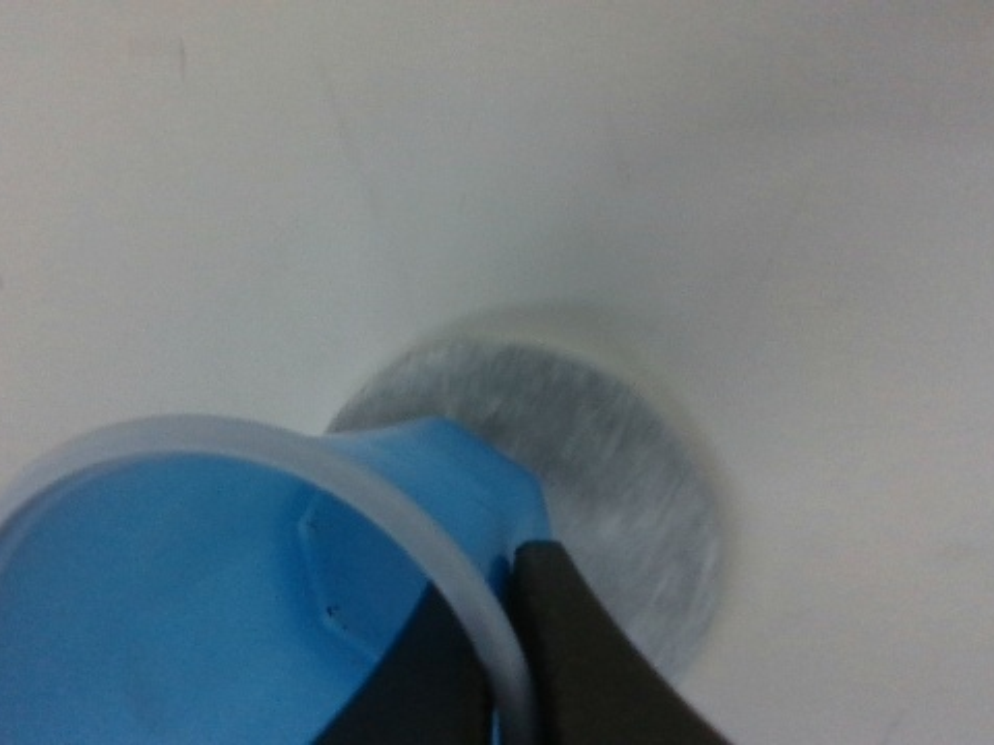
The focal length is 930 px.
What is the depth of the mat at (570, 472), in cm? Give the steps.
Actual size ≈ 7.9 cm
Endpoints: (409, 355), (720, 582)
Size in pixels = sqrt((720 - 409)^2 + (582 - 355)^2) = 385 px
Distance from the camera = focal length * actual size / size in pixels = 930 * 7.9 / 385 = 19.1 cm
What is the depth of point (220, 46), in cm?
21.7
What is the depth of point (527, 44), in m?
0.200
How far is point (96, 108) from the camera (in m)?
0.224
